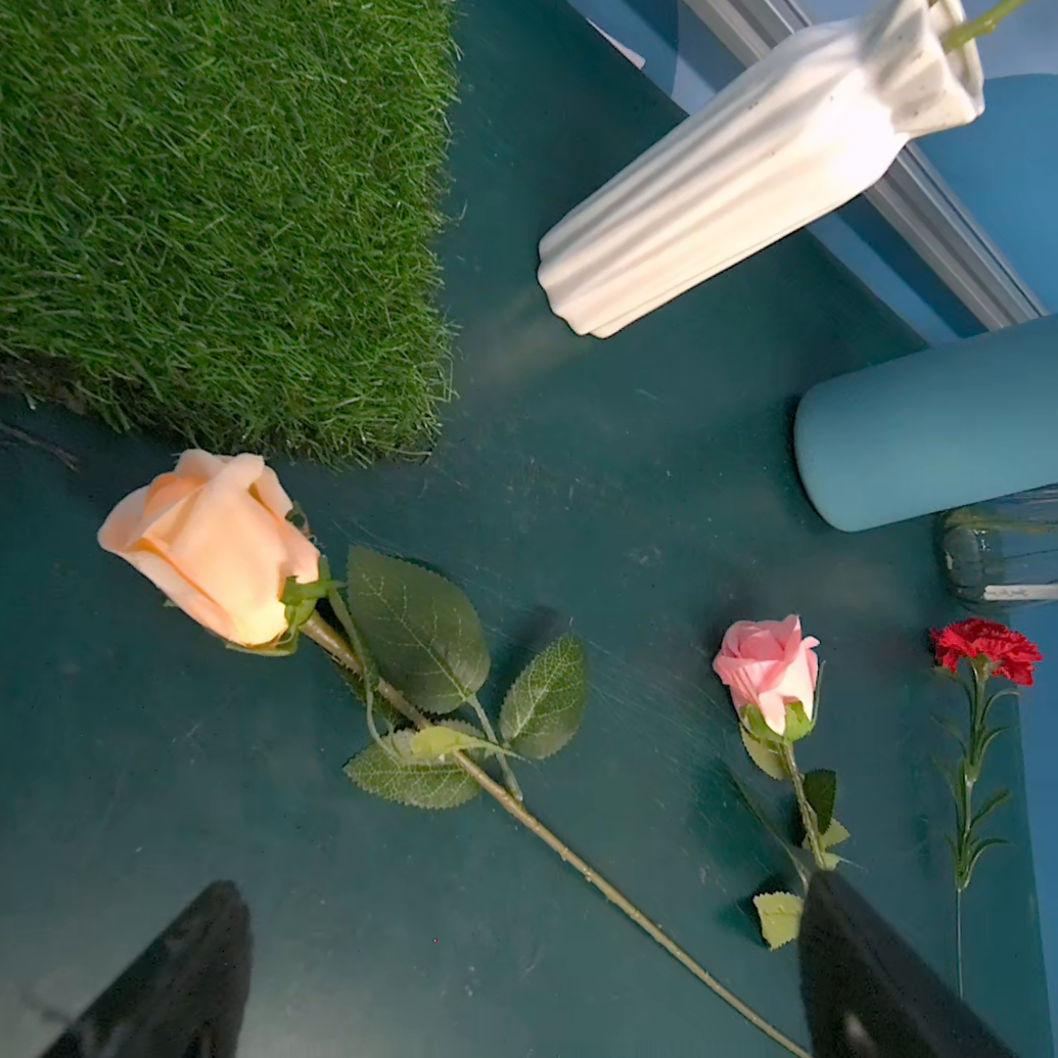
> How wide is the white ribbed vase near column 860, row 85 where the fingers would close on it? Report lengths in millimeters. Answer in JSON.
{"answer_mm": 53}
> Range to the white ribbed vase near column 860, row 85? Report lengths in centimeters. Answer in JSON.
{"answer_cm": 21.8}
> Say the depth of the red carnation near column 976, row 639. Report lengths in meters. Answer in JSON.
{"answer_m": 0.501}
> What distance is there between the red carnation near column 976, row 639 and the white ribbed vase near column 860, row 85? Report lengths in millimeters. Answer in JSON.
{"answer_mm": 423}
